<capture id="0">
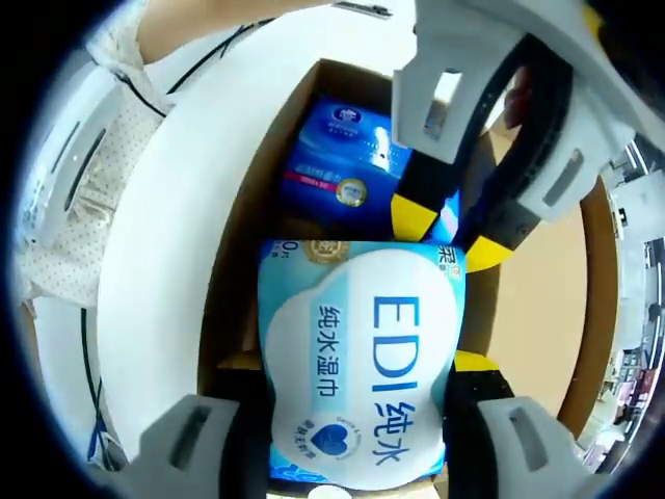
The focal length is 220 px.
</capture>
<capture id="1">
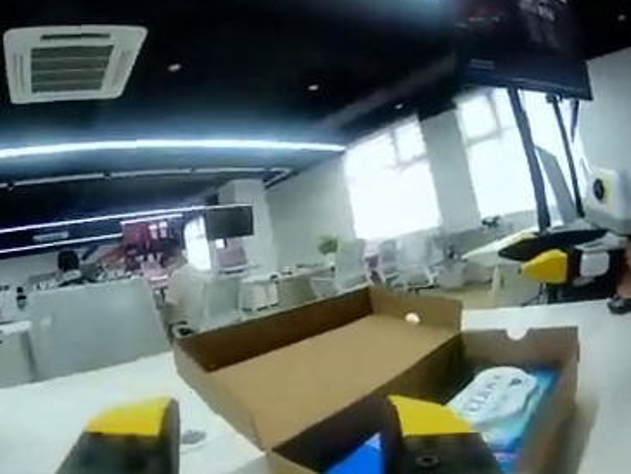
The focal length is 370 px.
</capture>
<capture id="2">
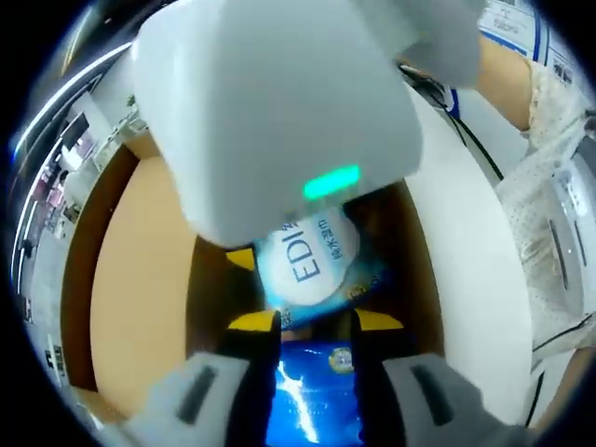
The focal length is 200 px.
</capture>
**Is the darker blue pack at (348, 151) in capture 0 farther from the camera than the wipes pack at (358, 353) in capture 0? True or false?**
True.

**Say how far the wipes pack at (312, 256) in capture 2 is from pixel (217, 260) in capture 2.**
Approx. 79 millimeters.

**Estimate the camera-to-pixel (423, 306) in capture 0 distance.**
Approx. 67 millimeters.

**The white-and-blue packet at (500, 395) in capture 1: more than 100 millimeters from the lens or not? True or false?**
True.

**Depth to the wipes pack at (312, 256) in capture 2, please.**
Approx. 132 millimeters.

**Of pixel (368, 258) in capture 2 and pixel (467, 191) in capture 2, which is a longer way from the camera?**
Pixel (467, 191) in capture 2.

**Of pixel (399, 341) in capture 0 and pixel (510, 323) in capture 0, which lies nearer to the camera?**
Pixel (399, 341) in capture 0.

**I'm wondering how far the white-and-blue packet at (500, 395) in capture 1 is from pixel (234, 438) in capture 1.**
Approx. 318 millimeters.

